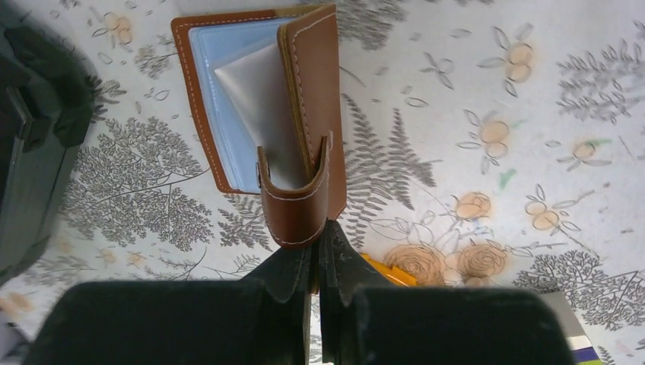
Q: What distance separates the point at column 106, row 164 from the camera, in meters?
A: It's roughly 0.231 m from the lens.
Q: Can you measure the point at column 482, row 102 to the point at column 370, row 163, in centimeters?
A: 6.4 cm
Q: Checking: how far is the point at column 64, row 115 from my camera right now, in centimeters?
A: Approximately 17.8 cm.
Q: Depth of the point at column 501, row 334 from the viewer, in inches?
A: Somewhere near 1.2 in.
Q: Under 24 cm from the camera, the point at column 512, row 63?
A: Yes.
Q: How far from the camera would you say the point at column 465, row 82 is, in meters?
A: It's about 0.155 m away.
